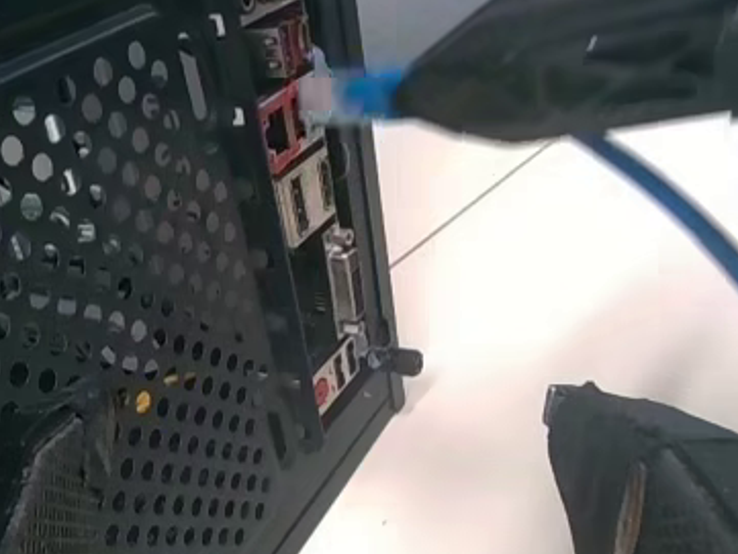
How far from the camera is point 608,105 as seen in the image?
15.3 cm

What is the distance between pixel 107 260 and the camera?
15.7 cm

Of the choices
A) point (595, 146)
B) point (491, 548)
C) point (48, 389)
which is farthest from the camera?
point (491, 548)

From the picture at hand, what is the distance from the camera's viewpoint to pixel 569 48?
151mm

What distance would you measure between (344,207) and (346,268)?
1.9 centimetres

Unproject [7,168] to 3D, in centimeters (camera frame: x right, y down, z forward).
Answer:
(-6.1, -1.9, 13.2)

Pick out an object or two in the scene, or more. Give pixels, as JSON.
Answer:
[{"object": "mesh vent", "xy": [62, 319]}]

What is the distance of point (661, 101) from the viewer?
0.149 m

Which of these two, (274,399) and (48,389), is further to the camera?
(274,399)

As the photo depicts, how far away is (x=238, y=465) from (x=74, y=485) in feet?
0.398

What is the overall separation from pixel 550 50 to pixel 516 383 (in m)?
0.177

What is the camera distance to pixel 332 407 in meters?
0.256

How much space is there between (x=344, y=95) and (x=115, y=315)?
8.0cm

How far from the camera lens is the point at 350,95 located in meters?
0.200

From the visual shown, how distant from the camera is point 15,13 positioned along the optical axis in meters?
0.132

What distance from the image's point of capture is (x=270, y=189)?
20.3 cm

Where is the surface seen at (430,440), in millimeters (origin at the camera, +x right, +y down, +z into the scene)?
(21, 58, 288)

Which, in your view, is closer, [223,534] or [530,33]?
[530,33]
